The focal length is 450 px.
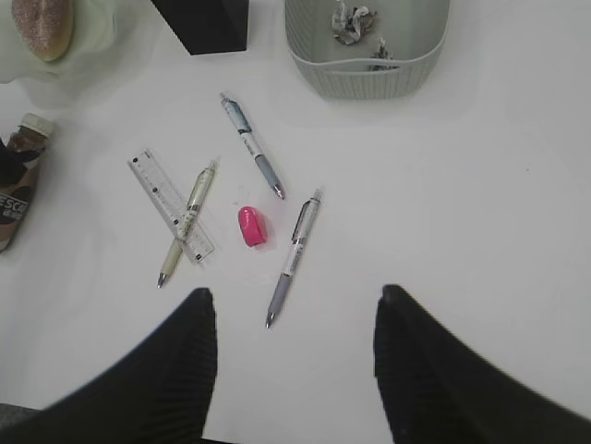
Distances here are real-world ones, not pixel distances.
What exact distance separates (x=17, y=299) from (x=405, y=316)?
1.810 feet

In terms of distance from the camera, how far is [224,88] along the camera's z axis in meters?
0.538

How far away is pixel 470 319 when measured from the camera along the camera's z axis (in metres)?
0.425

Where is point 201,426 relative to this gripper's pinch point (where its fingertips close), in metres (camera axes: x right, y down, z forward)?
(-0.021, 0.026, -0.014)

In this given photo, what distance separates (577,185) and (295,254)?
0.913ft

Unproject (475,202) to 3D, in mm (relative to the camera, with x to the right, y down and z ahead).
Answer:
(176, -2, 450)

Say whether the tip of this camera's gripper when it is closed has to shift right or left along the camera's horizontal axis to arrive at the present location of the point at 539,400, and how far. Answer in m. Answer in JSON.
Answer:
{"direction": "right", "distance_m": 0.038}

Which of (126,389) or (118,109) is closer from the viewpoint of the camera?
(126,389)

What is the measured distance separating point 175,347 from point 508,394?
5.8cm

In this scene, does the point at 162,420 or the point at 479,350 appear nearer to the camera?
the point at 162,420

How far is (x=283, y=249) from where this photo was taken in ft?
1.559

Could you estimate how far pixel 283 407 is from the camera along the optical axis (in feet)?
1.434

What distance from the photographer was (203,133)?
52.8 centimetres

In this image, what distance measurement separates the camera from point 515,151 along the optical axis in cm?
45.5

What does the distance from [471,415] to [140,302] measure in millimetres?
473

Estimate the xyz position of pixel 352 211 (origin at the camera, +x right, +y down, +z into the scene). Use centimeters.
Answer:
(5.7, 0.7, 47.1)

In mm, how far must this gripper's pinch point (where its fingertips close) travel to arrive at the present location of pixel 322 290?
343

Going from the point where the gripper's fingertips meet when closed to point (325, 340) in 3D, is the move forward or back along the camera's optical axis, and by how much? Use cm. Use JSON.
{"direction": "forward", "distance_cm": 32.4}

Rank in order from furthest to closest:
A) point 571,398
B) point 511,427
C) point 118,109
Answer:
point 118,109, point 571,398, point 511,427

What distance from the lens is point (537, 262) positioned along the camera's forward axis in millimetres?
426

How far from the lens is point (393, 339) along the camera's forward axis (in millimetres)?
101

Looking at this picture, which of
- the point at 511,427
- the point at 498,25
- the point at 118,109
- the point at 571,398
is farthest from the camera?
the point at 118,109

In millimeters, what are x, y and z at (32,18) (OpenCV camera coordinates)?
(-318, -223, 548)

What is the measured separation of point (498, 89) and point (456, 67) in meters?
0.049

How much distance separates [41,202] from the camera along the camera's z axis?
54.8 cm
